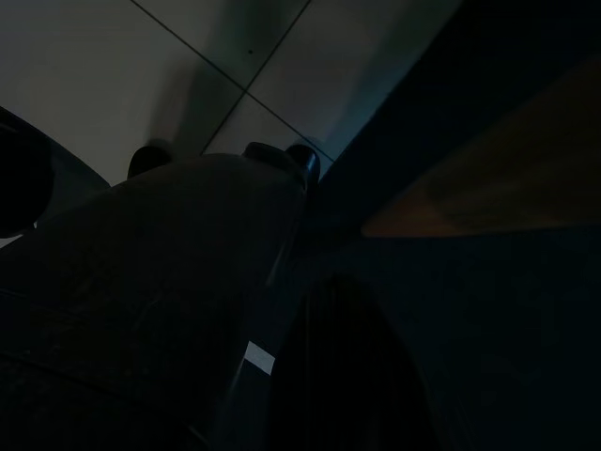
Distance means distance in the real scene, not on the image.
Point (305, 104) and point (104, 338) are 0.525 m apart.
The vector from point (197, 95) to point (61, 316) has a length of 0.534 m.
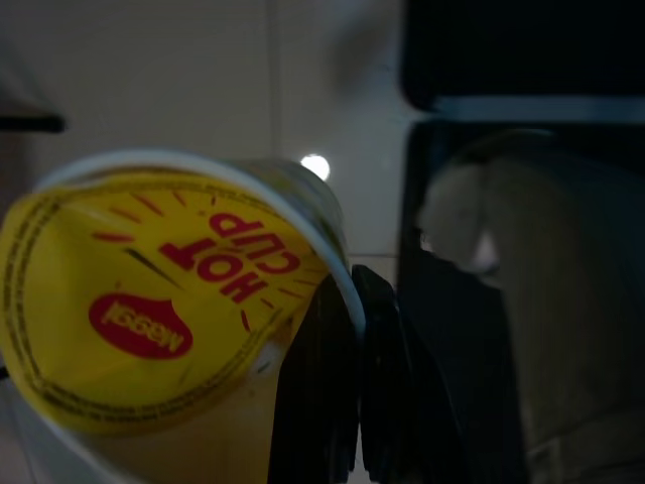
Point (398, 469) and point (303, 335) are 0.027 m apart.
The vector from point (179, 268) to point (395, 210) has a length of 0.492 m.
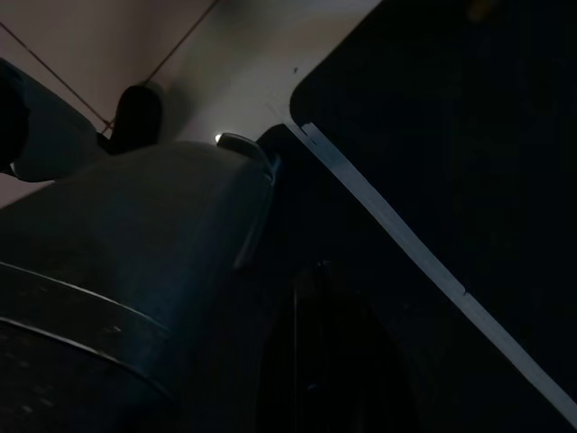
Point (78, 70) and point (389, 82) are 0.501 m apart.
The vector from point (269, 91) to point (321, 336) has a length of 0.561 m.
